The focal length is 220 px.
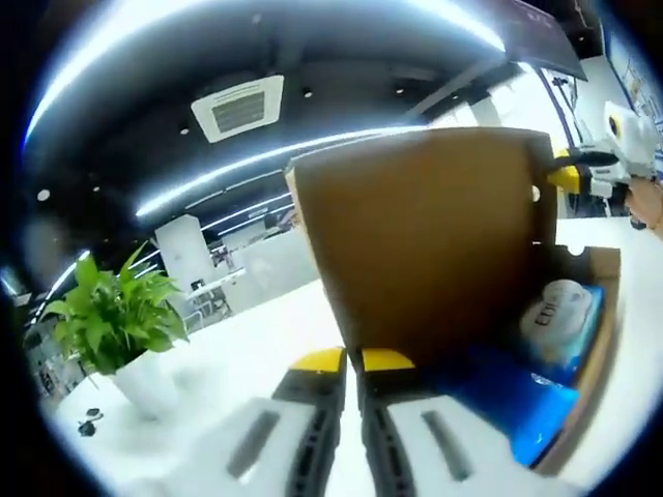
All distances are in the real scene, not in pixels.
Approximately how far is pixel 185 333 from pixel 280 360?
0.727 ft

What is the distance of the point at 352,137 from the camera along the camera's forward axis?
4012 millimetres

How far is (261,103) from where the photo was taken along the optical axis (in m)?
1.835

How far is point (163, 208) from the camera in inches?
122.70

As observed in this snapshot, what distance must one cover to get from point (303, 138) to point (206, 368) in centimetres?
380.3

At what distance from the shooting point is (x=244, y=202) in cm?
483.6

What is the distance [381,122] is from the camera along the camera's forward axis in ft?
12.476

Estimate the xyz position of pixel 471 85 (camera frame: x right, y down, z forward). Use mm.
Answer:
(2403, -3181, 2725)

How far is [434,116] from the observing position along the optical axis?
398.5 cm

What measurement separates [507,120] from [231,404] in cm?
505.9

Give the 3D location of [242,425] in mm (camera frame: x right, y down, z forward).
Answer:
(-32, 54, 46)

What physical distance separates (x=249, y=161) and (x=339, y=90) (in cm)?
195.3

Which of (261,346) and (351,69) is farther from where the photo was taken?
(351,69)

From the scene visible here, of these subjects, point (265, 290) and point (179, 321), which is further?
point (265, 290)

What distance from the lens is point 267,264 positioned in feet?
3.330

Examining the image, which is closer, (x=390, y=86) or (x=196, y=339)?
(x=196, y=339)

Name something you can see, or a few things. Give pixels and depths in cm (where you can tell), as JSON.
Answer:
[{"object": "darker blue wrap", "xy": [497, 399]}, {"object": "white label", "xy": [559, 316]}, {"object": "white table", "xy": [238, 362], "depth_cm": 40.6}, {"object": "brown cardboard shoe box", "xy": [596, 342]}, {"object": "potted green plant", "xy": [114, 322]}]

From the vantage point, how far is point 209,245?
457.3 centimetres
